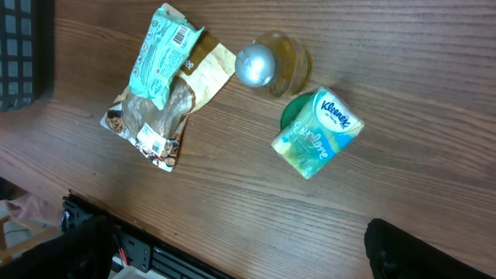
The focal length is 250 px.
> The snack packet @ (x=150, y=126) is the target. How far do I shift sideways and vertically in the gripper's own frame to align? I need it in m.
left: 0.151m, down: 0.076m
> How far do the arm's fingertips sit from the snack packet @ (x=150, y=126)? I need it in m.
0.338m
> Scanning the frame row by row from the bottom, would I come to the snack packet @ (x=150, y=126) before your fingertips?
no
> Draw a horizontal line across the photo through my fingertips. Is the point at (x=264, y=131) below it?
no
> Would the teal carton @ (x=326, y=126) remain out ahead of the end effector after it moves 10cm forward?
yes
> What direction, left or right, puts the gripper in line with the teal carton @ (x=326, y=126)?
right
